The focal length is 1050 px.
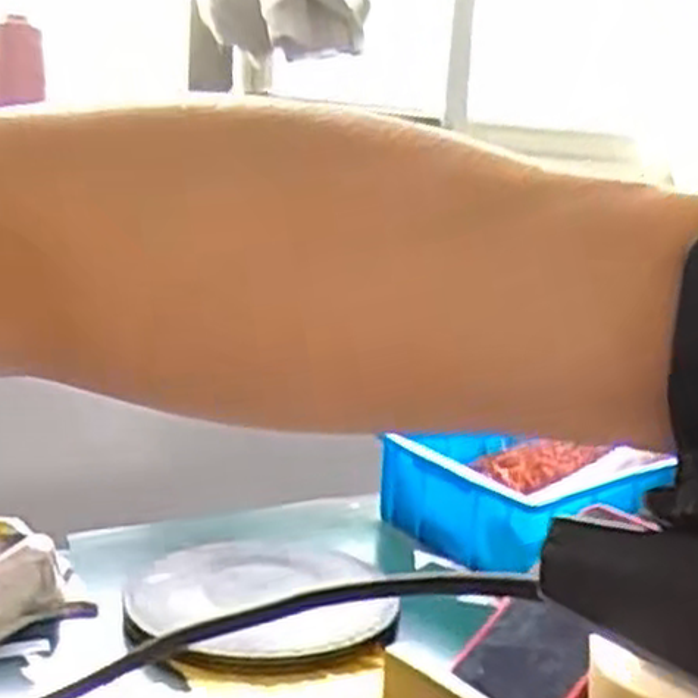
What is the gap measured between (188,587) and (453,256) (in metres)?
0.621

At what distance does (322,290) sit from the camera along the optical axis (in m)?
0.205

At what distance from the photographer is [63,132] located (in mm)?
231

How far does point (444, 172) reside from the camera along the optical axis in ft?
0.662

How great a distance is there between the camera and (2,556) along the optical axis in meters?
0.700

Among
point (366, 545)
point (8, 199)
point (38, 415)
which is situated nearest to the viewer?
point (8, 199)

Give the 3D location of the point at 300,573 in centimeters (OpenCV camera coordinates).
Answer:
(-3.6, 16.9, 79.5)

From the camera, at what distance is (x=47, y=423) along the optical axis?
107.2 centimetres

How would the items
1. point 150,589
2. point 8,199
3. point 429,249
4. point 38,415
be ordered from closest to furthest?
point 429,249 → point 8,199 → point 150,589 → point 38,415

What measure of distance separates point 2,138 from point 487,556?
677 mm

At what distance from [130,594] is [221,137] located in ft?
1.937

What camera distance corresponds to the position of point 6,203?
23.0cm

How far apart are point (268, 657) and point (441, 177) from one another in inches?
20.85

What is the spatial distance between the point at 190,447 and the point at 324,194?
936mm

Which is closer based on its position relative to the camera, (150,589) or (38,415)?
(150,589)

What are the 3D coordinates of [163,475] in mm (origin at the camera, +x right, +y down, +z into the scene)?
(-197, 135, 1142)

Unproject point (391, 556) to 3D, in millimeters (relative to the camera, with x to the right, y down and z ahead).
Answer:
(37, 176, 891)

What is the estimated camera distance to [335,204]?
20.1 cm

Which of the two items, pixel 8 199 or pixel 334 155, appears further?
pixel 8 199

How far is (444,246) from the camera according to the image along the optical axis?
19.7cm

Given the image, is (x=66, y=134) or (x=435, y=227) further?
(x=66, y=134)

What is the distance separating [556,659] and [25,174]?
49.6cm

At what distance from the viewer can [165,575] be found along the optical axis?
0.785 meters
